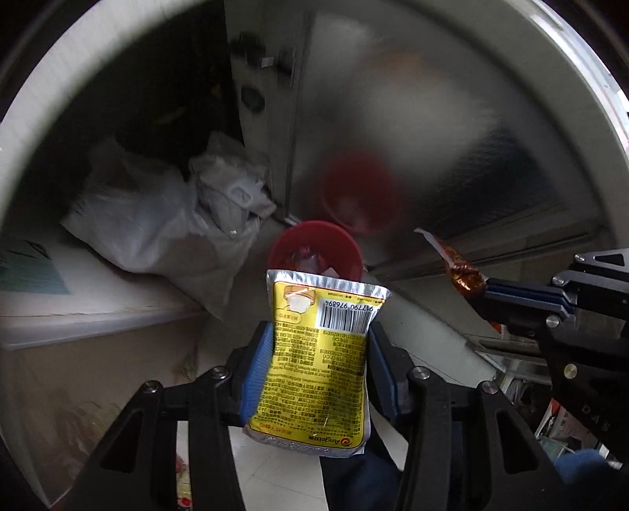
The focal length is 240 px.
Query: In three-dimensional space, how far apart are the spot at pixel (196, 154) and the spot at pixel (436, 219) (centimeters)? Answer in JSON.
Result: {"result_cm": 46.3}
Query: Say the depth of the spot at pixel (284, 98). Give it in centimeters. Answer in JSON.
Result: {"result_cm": 25.9}
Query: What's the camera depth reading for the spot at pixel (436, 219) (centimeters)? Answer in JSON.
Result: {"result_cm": 34.6}
